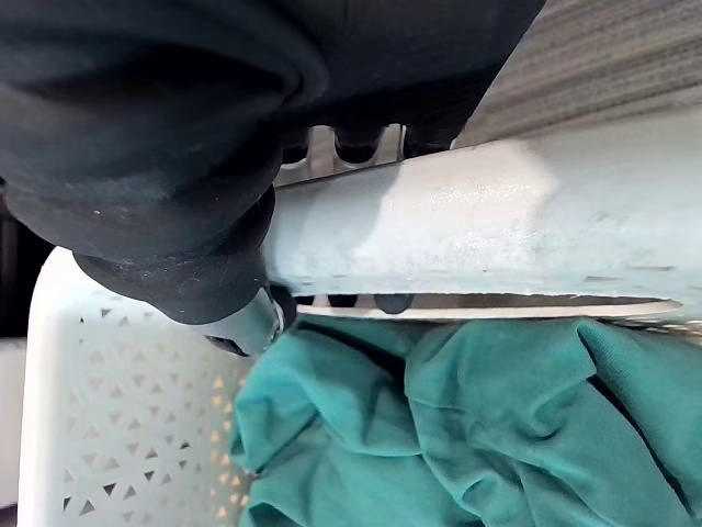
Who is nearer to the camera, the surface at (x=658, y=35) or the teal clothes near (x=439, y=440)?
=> The teal clothes near (x=439, y=440)
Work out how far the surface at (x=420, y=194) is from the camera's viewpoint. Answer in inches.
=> Roughly 2.7 in
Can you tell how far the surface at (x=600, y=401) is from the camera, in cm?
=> Roughly 10.6 cm
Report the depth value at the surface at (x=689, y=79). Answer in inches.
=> Roughly 16.7 in
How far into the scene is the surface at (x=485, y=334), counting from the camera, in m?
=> Roughly 0.127 m
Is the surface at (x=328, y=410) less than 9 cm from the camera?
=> No
